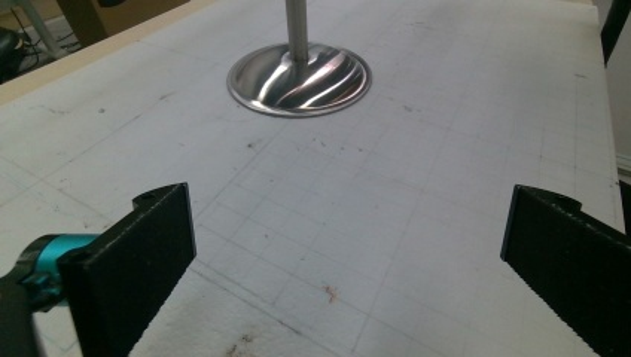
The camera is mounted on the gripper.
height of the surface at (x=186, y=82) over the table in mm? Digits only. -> 0
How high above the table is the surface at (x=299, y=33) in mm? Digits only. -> 45
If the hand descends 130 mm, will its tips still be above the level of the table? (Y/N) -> N
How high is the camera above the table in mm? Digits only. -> 174
